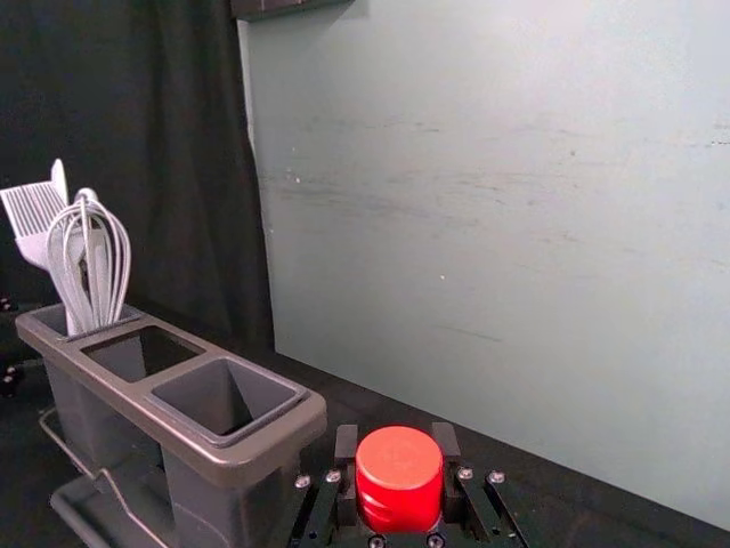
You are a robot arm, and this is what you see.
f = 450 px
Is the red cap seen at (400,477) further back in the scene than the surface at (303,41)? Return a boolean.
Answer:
false
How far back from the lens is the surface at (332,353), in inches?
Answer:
38.1 inches
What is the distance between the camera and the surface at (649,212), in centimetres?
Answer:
56.5 centimetres
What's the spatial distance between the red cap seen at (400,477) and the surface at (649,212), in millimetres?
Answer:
578 millimetres
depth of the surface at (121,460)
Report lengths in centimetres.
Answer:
30.9 centimetres
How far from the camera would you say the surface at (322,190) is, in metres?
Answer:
0.867 metres
